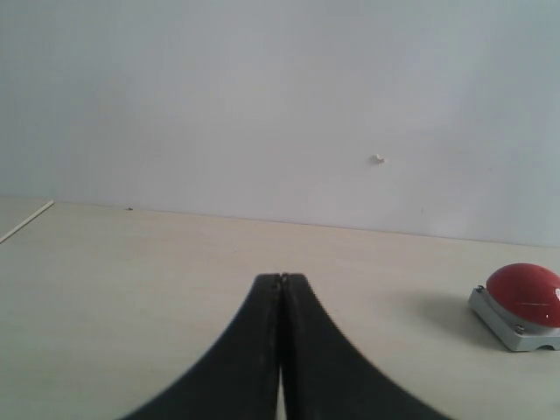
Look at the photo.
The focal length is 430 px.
When the surface at column 456, row 395 and the surface at column 317, row 202 are compared by camera distance, the farther is the surface at column 317, row 202.
The depth of the surface at column 273, row 203 is 68.4 cm.
The surface at column 73, row 293 lies at roughly 48.3 cm from the camera.
Comparing the surface at column 305, row 347 with the surface at column 322, row 171, the object at greater depth is the surface at column 322, row 171.
The depth of the surface at column 449, row 332 is 47.5 cm.
